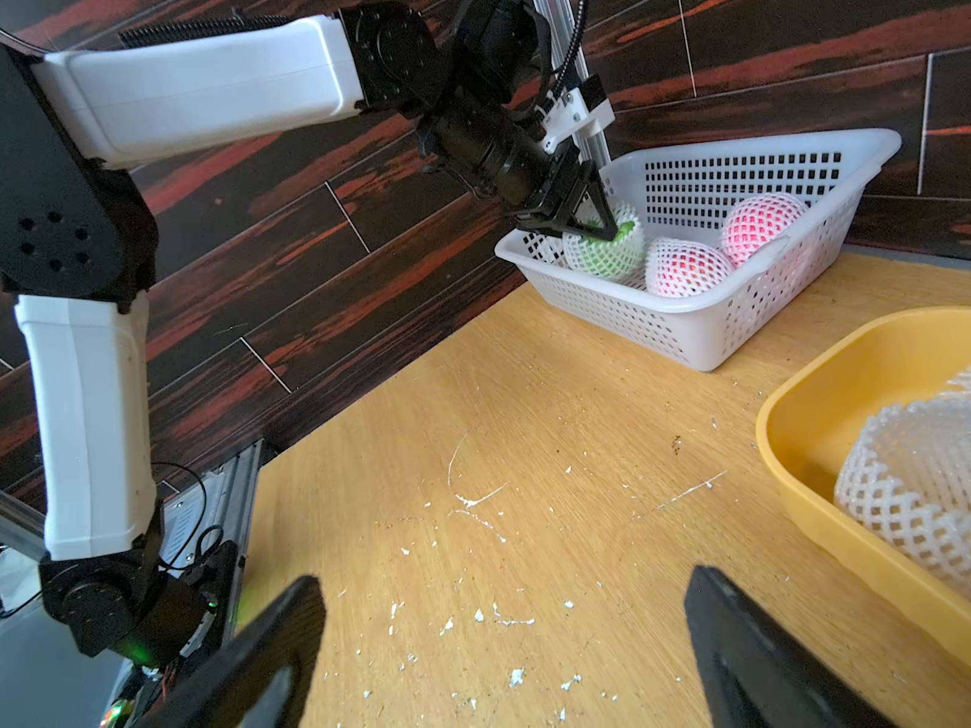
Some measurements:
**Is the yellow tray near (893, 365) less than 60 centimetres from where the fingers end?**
yes

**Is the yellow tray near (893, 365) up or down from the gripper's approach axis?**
down

